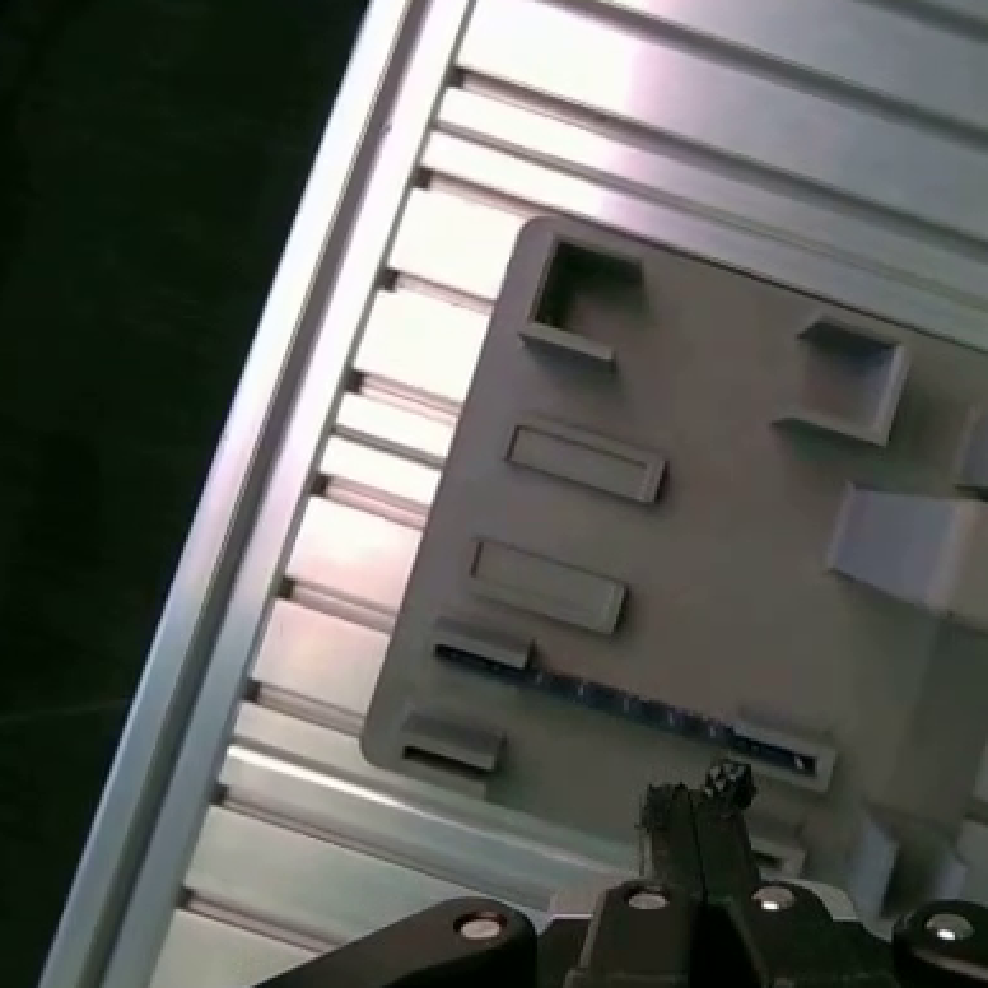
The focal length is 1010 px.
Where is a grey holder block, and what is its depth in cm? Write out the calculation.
Pixel: (981, 566)
Endpoints: (932, 608), (970, 500)
Size in pixels = √((970 − 932)² + (608 − 500)²) = 114 px
Real size ≈ 2.6 cm
Depth = focal length × real size ÷ size in pixels = 1010 × 2.6 ÷ 114 = 23.0 cm
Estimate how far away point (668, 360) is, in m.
0.366
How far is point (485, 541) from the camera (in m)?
0.354
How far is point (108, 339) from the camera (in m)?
1.172
